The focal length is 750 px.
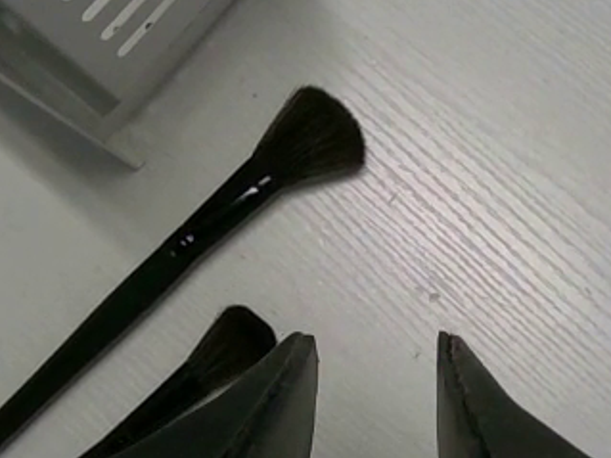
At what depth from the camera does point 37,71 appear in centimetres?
24.5

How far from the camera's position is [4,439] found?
295mm

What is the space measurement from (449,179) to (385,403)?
8.9 centimetres

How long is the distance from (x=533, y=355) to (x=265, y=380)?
17.7 centimetres

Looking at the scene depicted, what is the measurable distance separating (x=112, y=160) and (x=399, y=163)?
115mm

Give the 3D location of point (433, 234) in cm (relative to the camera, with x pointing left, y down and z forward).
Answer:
(-4.9, 0.2, 28.4)

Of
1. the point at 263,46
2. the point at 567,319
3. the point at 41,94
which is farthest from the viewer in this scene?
the point at 263,46

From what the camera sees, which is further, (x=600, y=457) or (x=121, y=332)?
(x=121, y=332)

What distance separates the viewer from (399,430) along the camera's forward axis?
0.894 feet

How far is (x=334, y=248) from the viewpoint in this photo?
0.290 metres

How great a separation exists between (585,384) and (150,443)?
0.691ft

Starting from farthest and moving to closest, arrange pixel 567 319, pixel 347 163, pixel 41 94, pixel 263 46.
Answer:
pixel 263 46 > pixel 347 163 > pixel 567 319 > pixel 41 94

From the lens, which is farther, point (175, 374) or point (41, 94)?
point (175, 374)

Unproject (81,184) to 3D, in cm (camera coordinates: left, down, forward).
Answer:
(8.8, -1.7, 31.3)

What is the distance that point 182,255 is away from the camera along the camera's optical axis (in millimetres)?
291

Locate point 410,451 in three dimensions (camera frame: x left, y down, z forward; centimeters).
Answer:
(-3.9, 8.2, 27.0)

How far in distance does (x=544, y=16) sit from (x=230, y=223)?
148 millimetres

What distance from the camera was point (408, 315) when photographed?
0.918 ft

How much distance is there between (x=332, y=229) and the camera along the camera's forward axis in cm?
29.2

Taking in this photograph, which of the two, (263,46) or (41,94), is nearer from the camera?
(41,94)

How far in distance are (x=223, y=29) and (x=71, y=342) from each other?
13.7cm

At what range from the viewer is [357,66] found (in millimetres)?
302

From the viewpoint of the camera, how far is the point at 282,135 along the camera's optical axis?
289 millimetres
